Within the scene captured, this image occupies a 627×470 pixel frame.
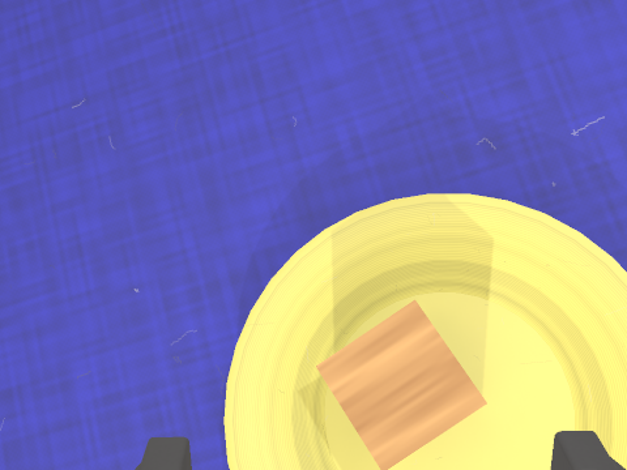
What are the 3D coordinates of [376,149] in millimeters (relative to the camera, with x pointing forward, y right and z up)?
(291, 25, 34)

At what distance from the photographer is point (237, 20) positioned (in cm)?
31.6

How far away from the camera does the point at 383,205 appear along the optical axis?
0.878 feet

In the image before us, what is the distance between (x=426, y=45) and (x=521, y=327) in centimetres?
12.0

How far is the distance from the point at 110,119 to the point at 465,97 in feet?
0.500

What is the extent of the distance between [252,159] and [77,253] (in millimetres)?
84

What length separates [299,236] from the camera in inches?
11.39

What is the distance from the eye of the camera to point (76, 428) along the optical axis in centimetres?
28.9

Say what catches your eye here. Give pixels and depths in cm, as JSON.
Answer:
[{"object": "plate", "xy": [497, 317], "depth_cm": 26.5}, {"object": "cube", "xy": [400, 385], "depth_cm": 22.8}]

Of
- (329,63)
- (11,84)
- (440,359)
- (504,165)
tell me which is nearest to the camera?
(440,359)

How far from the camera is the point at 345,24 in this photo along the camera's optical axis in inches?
12.04

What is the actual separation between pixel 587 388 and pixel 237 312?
0.132 meters

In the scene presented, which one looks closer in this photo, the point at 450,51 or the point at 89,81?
the point at 450,51

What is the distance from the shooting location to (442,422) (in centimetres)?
22.4

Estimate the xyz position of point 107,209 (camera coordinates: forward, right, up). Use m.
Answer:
(0.307, -0.088, 0.011)

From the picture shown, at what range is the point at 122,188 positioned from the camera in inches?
12.14

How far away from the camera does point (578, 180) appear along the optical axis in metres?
0.274
